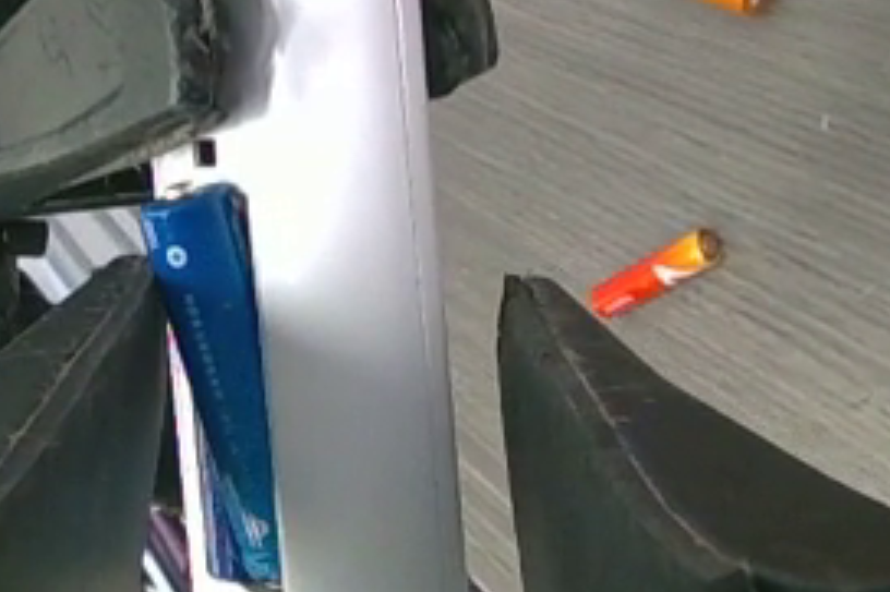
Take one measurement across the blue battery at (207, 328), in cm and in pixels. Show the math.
Actual size ≈ 4.5 cm
Endpoints: (192, 193), (235, 580)
Apparent size = √((235 - 192)² + (580 - 193)²) = 389 px
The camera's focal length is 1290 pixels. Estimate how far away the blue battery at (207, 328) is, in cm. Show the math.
Depth = focal length × actual size / apparent size = 1290 × 4.5 / 389 = 14.9 cm
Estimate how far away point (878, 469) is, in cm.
29.5
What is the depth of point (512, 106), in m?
0.42
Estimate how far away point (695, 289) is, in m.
0.35
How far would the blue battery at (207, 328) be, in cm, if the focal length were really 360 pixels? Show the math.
Depth = focal length × actual size / apparent size = 360 × 4.5 / 389 = 4.2 cm
